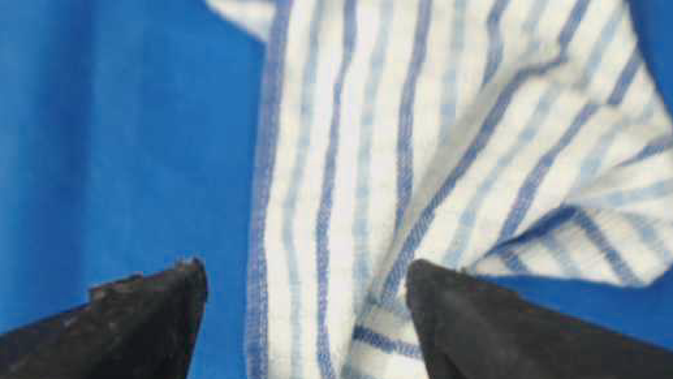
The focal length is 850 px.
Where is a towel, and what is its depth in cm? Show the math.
Pixel: (336, 361)
Opposite edges: (252, 189), (668, 114)
Size in pixels = √((668 − 252)² + (189 − 114)²) = 423 px
True size ≈ 14.9 cm
Distance from the camera = focal length × true size ÷ size in pixels = 850 × 14.9 ÷ 423 = 29.9 cm
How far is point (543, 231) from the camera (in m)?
0.29
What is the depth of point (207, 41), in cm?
32.2
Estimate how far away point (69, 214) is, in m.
0.30
